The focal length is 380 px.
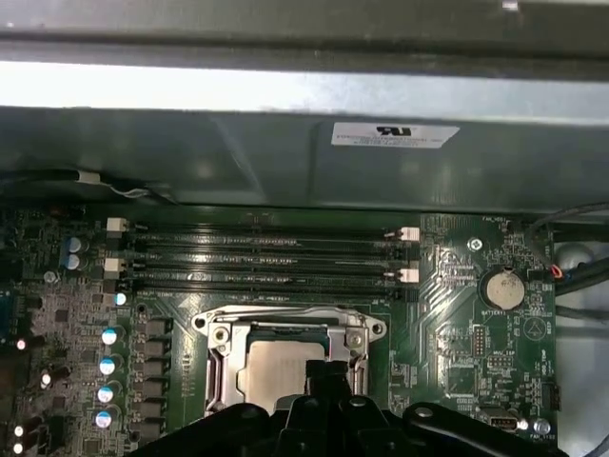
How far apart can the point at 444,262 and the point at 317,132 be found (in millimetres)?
136

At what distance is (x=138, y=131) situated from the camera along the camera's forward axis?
0.11m

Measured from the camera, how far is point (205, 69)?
56 millimetres

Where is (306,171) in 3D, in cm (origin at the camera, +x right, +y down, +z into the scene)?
(0.2, -2.2, 13.6)

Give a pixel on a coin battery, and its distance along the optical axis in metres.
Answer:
[501,288], 0.196 metres

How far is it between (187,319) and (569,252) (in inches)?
8.68

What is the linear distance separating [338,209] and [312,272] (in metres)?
0.04

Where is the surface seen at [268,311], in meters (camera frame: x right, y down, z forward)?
(-0.017, 0.041, 0.198)

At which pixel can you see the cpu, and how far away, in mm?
(274, 373), 191 mm

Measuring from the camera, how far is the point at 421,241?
20.4 cm

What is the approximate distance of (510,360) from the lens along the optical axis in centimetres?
19.9

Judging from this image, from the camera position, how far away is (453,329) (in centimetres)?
20.0

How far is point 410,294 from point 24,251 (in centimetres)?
20.6

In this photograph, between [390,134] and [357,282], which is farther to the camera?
[357,282]

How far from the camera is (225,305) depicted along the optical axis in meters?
0.20

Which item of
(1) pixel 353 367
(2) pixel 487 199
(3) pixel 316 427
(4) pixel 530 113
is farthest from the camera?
(1) pixel 353 367

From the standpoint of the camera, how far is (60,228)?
20.4 cm

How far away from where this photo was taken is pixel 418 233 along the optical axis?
187 mm

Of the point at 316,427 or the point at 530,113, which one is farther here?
the point at 316,427
